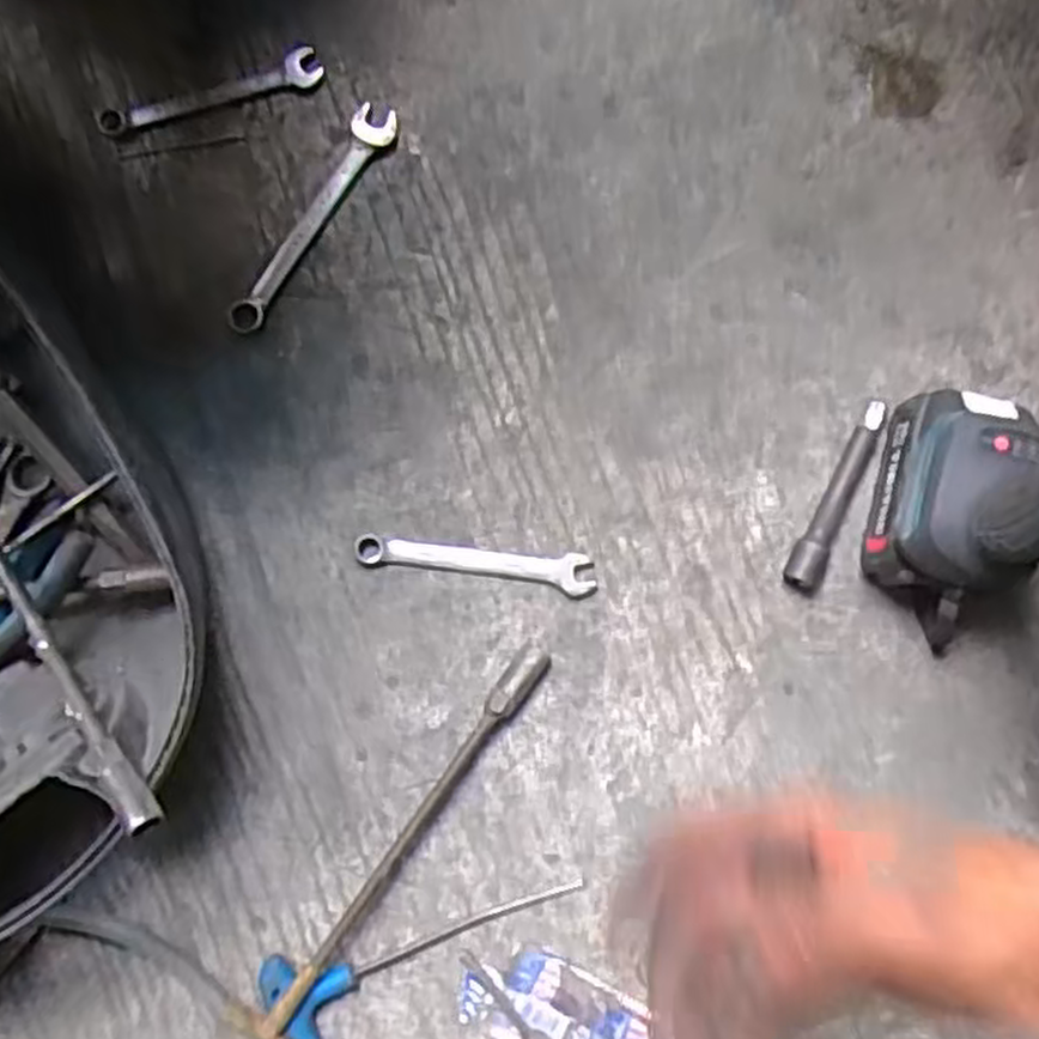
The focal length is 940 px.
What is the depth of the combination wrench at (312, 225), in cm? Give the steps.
Edge pixels: (388, 109), (244, 335)
Physical size across the line of sight ≈ 17.2 cm
Size in pixels = √((388 − 244)² + (335 − 109)²) = 268 px
Distance from the camera = focal length × physical size / size in pixels = 940 × 17.2 / 268 = 60.3 cm
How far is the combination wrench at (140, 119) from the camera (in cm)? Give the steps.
Edge pixels: (102, 134), (322, 63)
Physical size across the line of sight ≈ 15.1 cm
Size in pixels = √((322 − 102)² + (134 − 63)²) = 231 px
Distance from the camera = focal length × physical size / size in pixels = 940 × 15.1 / 231 = 61.4 cm
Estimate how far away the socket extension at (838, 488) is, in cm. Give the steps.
Edge pixels: (874, 399), (798, 590)
Physical size across the line of sight ≈ 12.8 cm
Size in pixels = √((874 − 798)² + (590 − 399)²) = 206 px
Distance from the camera = focal length × physical size / size in pixels = 940 × 12.8 / 206 = 58.4 cm
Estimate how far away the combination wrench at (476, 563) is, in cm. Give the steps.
Edge pixels: (355, 559), (596, 581)
Physical size across the line of sight ≈ 15.2 cm
Size in pixels = √((596 − 355)² + (581 − 559)²) = 242 px
Distance from the camera = focal length × physical size / size in pixels = 940 × 15.2 / 242 = 59.0 cm
